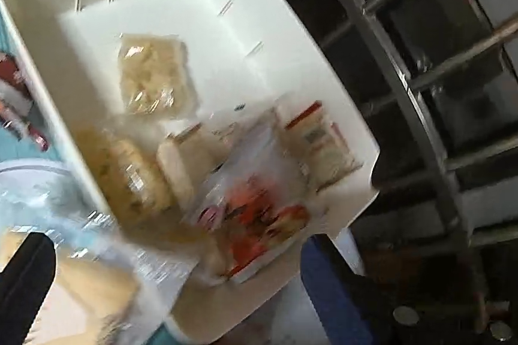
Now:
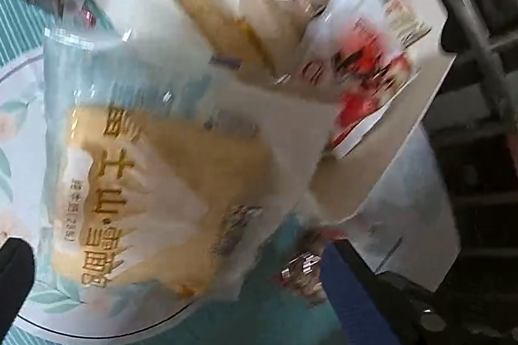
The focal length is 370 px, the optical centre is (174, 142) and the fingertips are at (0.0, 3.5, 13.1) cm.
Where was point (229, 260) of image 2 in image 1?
out of view
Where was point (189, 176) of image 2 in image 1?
[76, 292]
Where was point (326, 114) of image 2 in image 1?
[183, 267]
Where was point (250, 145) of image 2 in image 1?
[126, 277]
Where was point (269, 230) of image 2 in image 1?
[141, 340]
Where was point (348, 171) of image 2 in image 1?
[215, 306]
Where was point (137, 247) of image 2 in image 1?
[43, 331]
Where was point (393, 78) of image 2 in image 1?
[280, 227]
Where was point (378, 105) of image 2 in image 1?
[263, 249]
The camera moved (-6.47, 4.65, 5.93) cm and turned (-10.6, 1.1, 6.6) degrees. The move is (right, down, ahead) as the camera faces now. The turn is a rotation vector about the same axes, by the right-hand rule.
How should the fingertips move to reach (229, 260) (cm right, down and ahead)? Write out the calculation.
Same point in image 1: out of view, so can't triangulate
Estimated depth ~ 19.9 cm
Right of the camera ~ 3.1 cm
Down from the camera ~ 6.7 cm
Offset = (right, down, depth) - fingertips = (3.1, 6.7, 19.9) - (0.0, 3.5, 13.1) = (3.1, 3.2, 6.8) cm
Between the fingers? no
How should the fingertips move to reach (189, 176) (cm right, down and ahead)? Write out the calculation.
Same point in image 1: (76, 292)
Lens distortion: too large to triangulate
Estimated depth ~ 17.4 cm
Right of the camera = (x - centre x) * depth / focal length = (189 - 174) * 17.4 / 370 = 0.7 cm
Down from the camera = (y - centre y) * depth / focal length = (176 - 142) * 17.4 / 370 = 1.6 cm
Offset = (right, down, depth) - fingertips = (0.7, 1.6, 17.4) - (0.0, 3.5, 13.1) = (0.7, -1.9, 4.3) cm
Between the fingers? no
